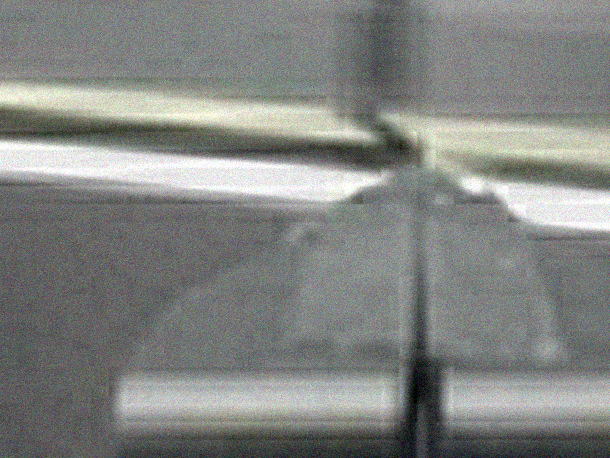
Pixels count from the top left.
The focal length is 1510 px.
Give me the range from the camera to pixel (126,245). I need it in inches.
43.0 inches.
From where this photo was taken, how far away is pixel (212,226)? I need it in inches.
42.3 inches.
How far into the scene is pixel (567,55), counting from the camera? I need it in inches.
38.5 inches.
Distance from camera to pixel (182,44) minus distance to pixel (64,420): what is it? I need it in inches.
-6.6 inches.
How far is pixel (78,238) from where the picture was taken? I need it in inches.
43.1 inches.
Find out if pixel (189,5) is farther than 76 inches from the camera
Nope.
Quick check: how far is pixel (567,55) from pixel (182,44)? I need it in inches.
10.0 inches.
